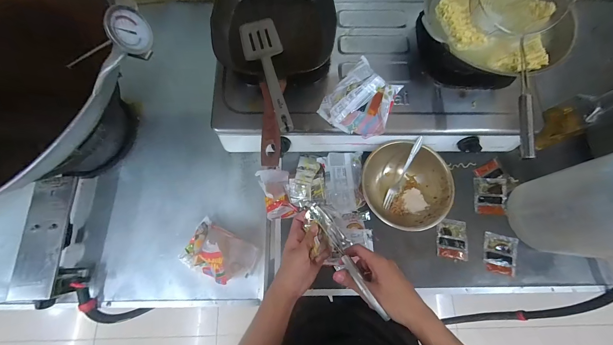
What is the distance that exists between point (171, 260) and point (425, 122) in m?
0.64

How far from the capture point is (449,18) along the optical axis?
49.8 cm

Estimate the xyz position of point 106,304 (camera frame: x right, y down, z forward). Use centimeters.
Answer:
(-42.8, 28.2, 55.5)

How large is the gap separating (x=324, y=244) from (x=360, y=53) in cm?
42.3

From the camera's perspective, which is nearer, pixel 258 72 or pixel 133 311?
pixel 258 72

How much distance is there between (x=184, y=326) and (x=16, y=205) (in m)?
1.26

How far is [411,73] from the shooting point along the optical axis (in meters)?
0.57

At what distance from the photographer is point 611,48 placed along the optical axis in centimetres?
69.9

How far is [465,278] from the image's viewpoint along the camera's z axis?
56.1cm

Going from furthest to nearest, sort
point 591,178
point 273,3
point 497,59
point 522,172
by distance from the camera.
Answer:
1. point 522,172
2. point 273,3
3. point 497,59
4. point 591,178

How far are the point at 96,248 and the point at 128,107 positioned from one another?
0.33 meters

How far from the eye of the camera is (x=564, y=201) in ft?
1.53

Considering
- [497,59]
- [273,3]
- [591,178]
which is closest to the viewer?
[591,178]

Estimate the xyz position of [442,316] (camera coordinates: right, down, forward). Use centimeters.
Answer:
(48.1, 51.0, 91.8)

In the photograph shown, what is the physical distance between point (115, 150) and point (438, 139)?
75.5 cm

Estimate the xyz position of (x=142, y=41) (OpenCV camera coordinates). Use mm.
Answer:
(-202, -161, 319)

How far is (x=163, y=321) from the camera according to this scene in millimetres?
1477

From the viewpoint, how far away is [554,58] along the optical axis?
499 millimetres

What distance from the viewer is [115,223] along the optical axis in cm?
60.1

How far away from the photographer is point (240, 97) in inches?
21.92

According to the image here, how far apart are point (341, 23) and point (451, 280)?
0.62 m

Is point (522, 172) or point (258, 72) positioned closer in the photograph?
point (258, 72)

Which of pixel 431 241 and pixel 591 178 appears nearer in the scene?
pixel 591 178
